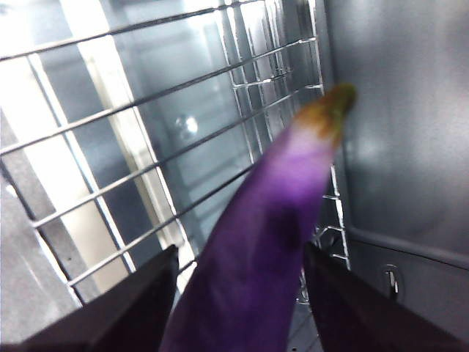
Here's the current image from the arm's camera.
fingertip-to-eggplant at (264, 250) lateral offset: right: 0.7 centimeters
